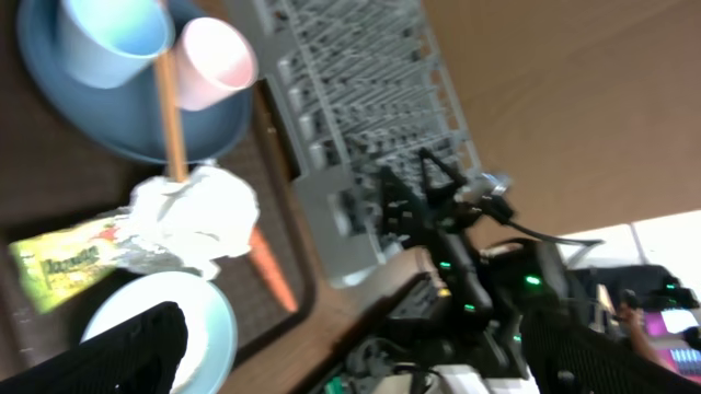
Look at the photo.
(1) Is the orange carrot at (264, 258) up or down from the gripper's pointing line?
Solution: down
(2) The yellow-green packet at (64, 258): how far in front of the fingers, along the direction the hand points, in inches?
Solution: 6 inches
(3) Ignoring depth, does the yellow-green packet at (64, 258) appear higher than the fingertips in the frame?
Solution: yes
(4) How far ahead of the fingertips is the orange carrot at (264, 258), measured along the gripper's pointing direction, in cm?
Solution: 27 centimetres
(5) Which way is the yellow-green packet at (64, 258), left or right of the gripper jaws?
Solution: left
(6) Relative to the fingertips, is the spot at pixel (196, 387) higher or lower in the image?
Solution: lower
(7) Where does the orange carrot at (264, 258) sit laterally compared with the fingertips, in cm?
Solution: left 10 centimetres
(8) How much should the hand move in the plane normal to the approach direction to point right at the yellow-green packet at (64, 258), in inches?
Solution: left 9 inches; down 4 inches
